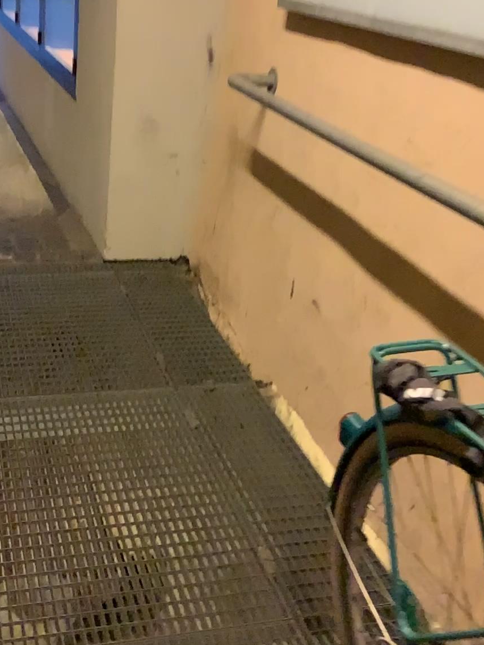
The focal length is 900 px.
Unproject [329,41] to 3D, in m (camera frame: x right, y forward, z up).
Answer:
(0.25, 2.54, 0.80)

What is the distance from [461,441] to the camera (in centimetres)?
117

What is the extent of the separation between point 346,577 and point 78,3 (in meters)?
3.20

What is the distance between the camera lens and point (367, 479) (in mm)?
1439

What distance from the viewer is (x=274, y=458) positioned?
2445mm

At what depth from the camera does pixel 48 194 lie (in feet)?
14.4

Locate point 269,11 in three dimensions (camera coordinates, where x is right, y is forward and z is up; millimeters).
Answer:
(97, 2981, 1052)

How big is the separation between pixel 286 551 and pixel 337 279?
770mm

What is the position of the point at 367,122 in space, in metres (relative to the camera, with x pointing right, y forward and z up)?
(0.33, 2.34, 0.52)

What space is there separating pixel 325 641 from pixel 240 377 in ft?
3.98

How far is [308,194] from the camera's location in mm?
2694

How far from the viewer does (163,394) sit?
2.72m

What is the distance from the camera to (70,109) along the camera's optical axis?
13.5 feet

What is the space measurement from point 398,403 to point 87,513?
1.09 metres

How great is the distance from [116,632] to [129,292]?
1.78 metres

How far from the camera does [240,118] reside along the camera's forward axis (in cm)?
328

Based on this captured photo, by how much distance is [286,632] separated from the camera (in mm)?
1851
